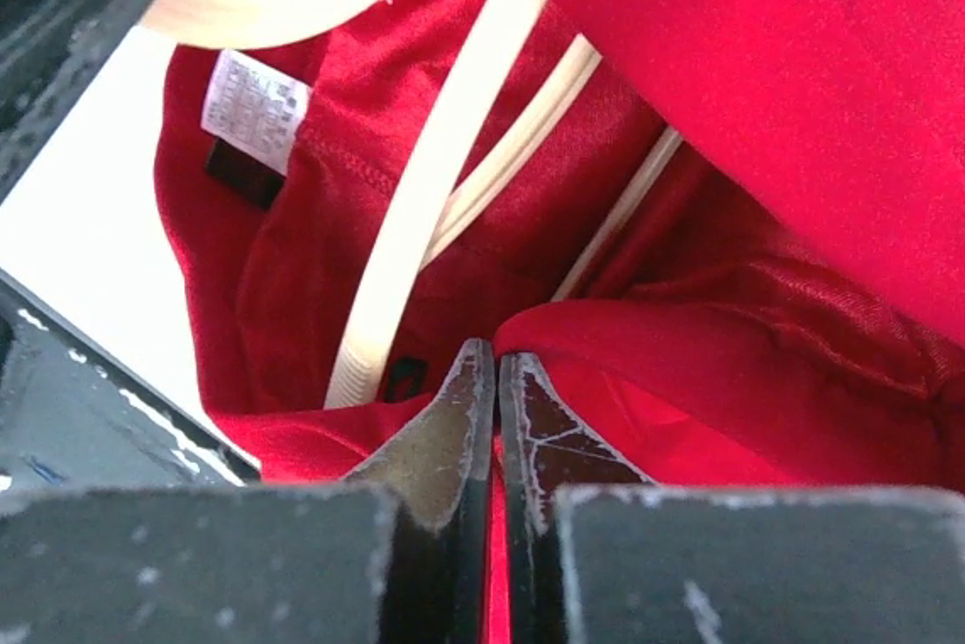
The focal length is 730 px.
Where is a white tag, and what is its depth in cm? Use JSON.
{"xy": [258, 99], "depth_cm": 25.1}
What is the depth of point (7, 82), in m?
0.070
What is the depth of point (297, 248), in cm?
23.9
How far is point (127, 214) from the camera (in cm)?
32.3
